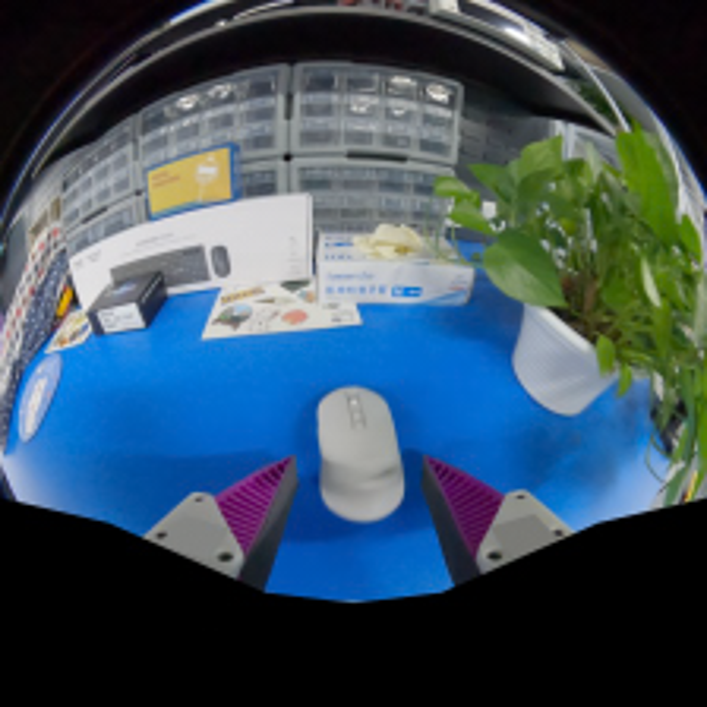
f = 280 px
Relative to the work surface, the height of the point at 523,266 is 14.5cm.
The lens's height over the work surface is 21.1cm.
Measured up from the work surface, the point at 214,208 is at 13.7cm.
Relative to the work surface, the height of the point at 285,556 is 0.0cm.
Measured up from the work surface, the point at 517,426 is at 0.0cm.
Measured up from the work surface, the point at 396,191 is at 13.5cm.
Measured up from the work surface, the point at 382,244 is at 8.3cm.
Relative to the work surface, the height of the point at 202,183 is 18.0cm.
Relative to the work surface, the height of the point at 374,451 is 3.4cm.
